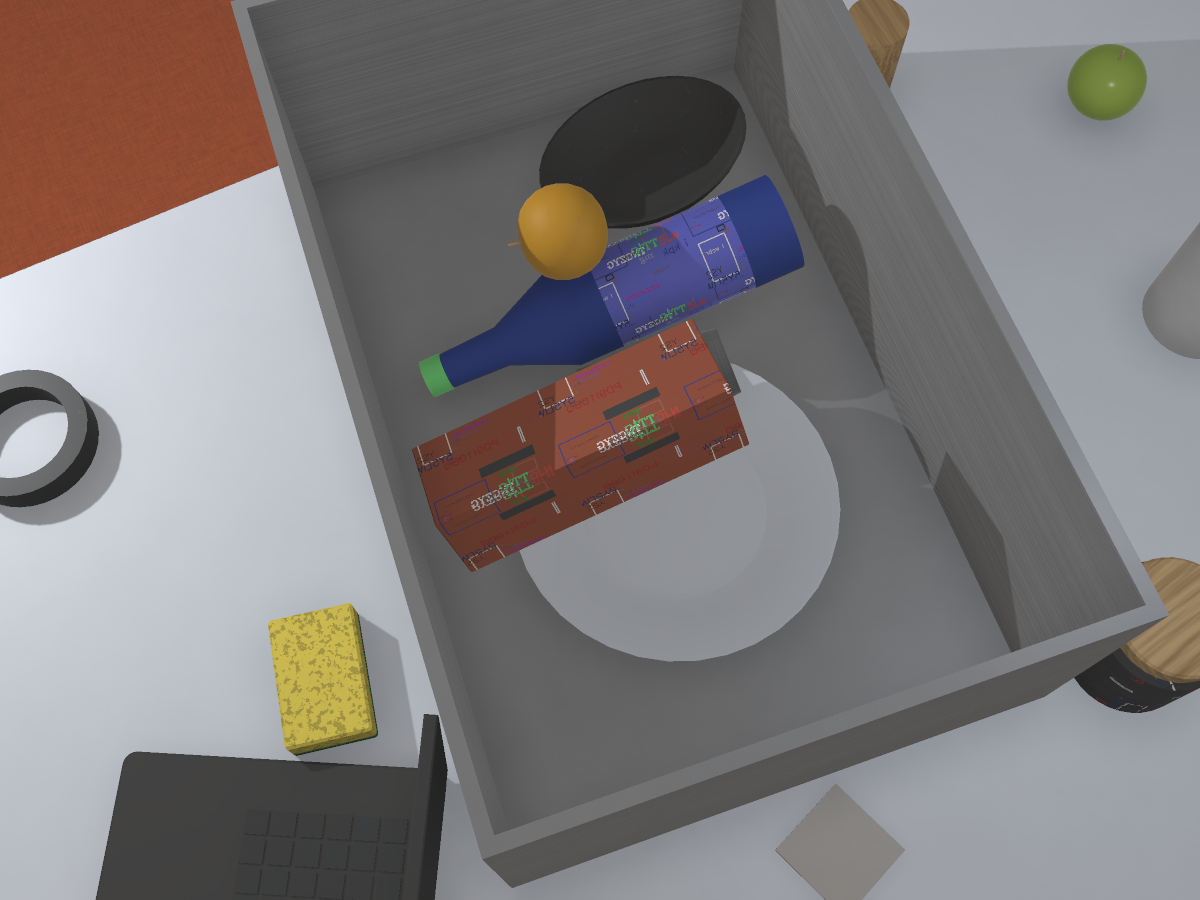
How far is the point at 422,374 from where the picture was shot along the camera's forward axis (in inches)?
38.50

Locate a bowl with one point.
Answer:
(648, 148)

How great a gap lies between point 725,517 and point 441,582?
21.8cm

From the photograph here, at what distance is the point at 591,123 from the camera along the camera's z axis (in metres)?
1.073

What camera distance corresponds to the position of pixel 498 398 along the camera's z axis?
1002 mm

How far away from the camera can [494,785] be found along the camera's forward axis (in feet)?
2.872

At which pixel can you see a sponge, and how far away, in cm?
(322, 679), 89.2 cm

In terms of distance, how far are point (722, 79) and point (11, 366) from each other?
2.108 feet

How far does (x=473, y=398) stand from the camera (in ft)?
3.288

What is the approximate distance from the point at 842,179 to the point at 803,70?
0.089m

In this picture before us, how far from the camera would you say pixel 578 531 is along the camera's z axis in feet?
3.127

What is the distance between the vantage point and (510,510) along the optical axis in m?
0.837

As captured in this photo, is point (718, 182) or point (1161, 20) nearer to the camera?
point (718, 182)

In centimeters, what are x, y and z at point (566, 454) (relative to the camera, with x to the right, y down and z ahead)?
(-2.2, 0.3, 82.5)

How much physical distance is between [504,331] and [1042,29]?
22.74 inches

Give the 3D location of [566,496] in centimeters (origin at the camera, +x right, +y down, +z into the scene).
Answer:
(-2.2, 3.1, 84.5)

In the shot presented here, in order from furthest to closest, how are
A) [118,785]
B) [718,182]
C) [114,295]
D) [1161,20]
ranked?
[1161,20]
[114,295]
[718,182]
[118,785]

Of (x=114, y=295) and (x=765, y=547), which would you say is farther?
(x=114, y=295)

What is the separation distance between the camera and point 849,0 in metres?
1.157
